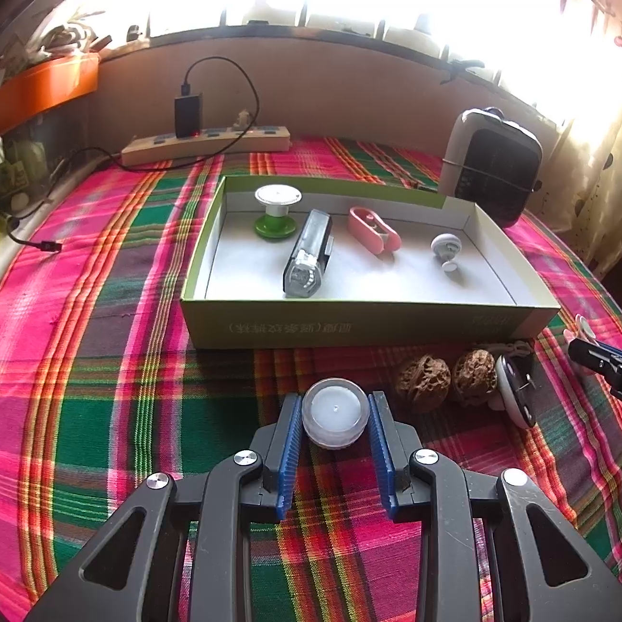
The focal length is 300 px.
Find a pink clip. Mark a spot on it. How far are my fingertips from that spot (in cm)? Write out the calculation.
Where the fingertips would meet: at (333, 402), depth: about 13.1 cm
Pink clip: at (367, 227), depth: about 21.1 cm
Forward = object depth - fingertip depth = 21.1 - 13.1 = 8.0 cm
Right of the fingertips: about 2.6 cm
Down from the fingertips: about -10.8 cm
Straight-line distance = sqrt(forward^2 + right^2 + down^2) = sqrt(8.0^2 + 2.6^2 + (-10.8)^2) = 13.7 cm
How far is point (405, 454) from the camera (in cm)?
8.0
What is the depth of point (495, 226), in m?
0.230
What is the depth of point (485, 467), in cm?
12.4
